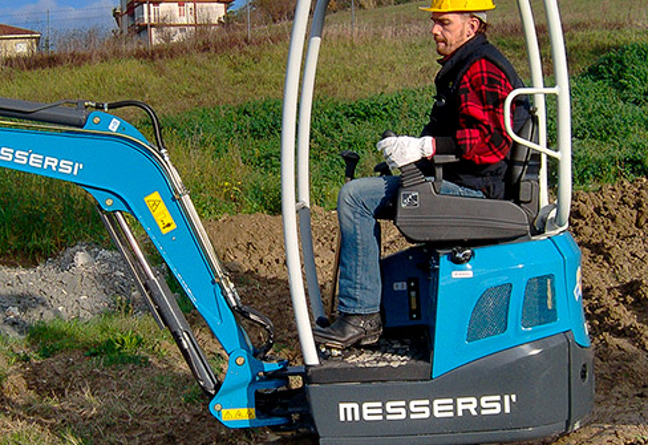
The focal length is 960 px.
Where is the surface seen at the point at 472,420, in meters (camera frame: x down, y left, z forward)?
(0.82, -0.61, 4.04)

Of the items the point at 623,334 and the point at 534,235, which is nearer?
the point at 534,235

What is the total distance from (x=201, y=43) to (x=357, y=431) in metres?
19.0

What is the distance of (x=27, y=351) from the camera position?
7.18 metres

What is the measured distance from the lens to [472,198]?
405cm

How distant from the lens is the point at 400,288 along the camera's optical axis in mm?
4727

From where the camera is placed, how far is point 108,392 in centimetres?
635

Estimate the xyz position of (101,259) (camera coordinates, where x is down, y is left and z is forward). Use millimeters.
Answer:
(360, 2168, 9270)

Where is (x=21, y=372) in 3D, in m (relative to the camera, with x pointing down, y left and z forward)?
(1.07, 2.16, 6.73)

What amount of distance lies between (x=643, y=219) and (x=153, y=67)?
13.5 metres

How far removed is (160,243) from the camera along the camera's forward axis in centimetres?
446

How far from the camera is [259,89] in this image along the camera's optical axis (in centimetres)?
1900

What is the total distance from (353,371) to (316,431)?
1.04ft

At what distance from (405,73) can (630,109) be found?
5.24 m

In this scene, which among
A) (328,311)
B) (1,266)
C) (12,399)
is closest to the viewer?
(328,311)

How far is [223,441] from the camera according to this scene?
5.64 meters

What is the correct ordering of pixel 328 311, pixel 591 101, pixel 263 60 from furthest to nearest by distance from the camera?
pixel 263 60 → pixel 591 101 → pixel 328 311

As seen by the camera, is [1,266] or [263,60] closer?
[1,266]

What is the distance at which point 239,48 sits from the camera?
21.5 m

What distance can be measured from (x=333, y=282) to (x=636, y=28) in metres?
17.5

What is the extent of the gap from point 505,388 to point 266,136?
11008 mm

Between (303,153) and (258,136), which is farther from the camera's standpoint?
(258,136)

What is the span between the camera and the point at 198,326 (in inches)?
309
